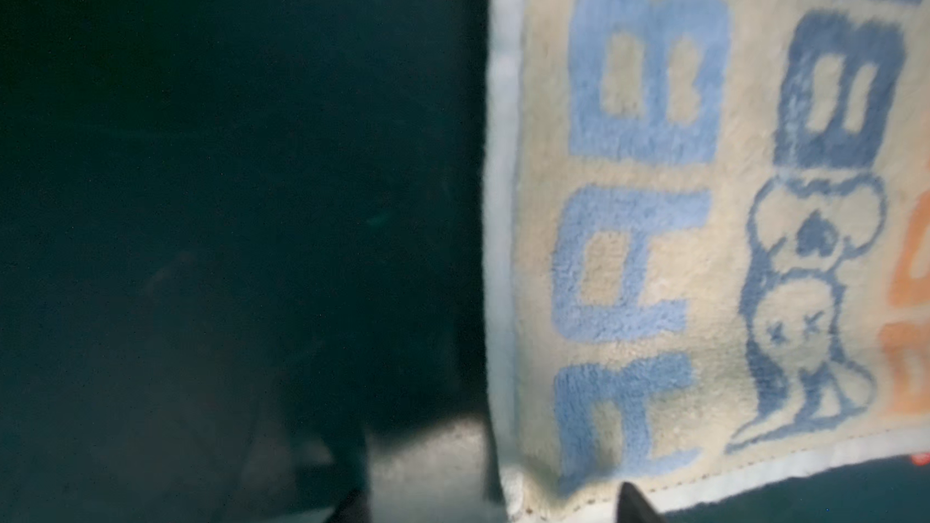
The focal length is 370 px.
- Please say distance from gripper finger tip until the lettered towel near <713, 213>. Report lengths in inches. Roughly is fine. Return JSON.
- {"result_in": 3}
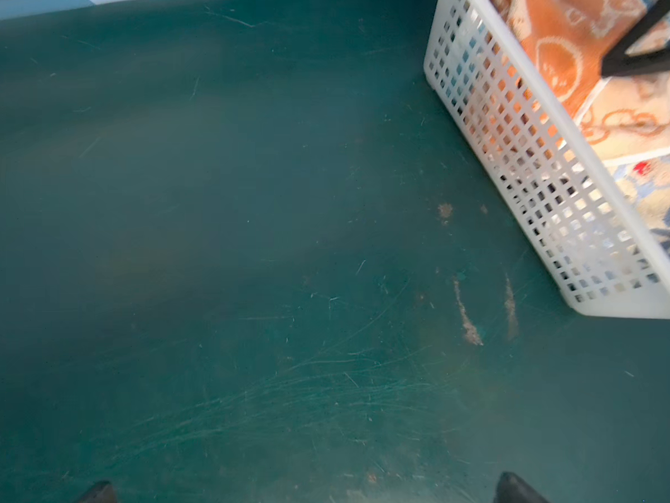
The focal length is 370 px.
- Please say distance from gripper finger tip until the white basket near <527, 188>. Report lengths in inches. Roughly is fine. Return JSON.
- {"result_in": 12}
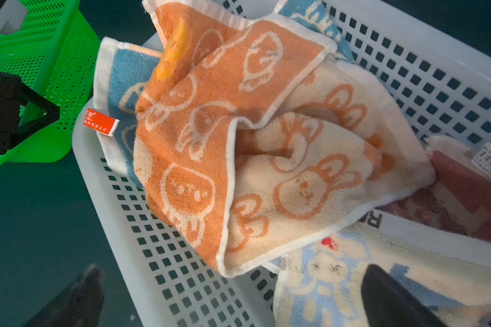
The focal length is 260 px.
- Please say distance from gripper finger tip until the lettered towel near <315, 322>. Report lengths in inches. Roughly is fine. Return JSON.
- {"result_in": 7}
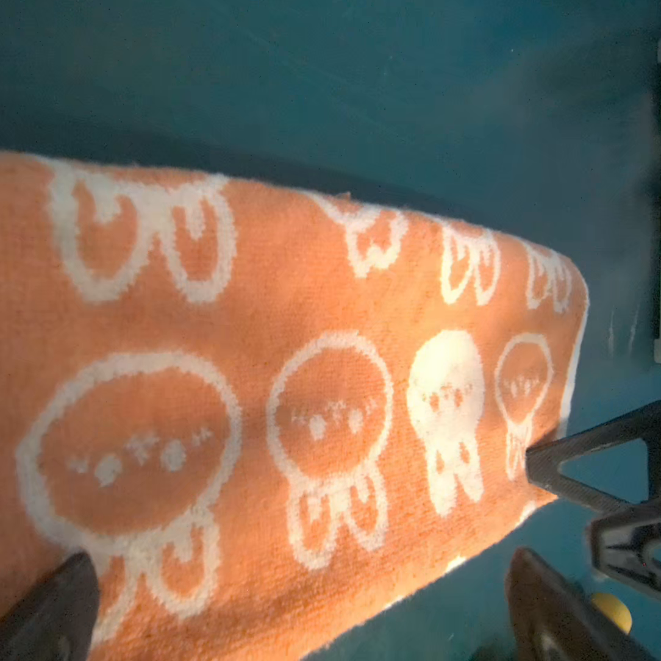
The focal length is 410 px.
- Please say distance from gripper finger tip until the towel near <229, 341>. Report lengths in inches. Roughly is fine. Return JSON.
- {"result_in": 2}
